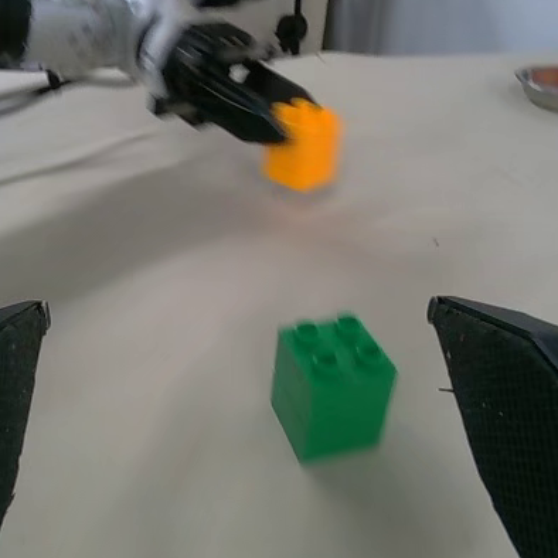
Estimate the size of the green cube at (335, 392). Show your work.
Actual size ≈ 4.9 cm
Endpoints: (319, 321), (349, 452)
Size in the image = √((349 - 319)² + (452 - 321)²) = 134 px
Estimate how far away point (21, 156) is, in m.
0.433
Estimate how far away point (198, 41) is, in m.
0.338
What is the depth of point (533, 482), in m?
0.072
